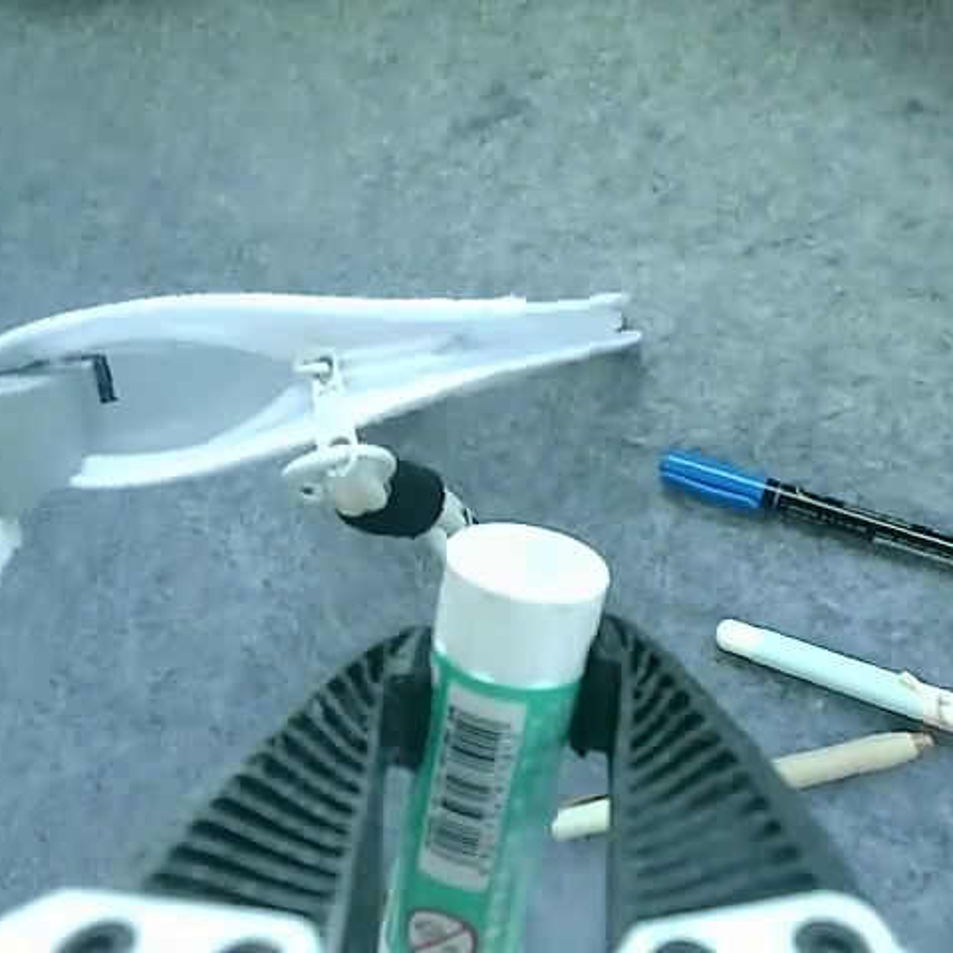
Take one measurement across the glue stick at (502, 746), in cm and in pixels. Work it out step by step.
True size: about 1.8 cm
Edge pixels: (430, 734), (561, 757)
Apparent size = sqrt((561 - 430)^2 + (757 - 734)^2) = 133 px
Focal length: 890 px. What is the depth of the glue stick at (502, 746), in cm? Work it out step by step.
Distance = focal length * true size / apparent size = 890 * 1.8 / 133 = 12.0 cm
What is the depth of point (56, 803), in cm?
39.0
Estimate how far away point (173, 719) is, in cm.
38.1
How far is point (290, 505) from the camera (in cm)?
38.8
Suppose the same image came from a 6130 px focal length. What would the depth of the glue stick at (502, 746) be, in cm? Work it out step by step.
Distance = focal length * true size / apparent size = 6130 * 1.8 / 133 = 83.0 cm
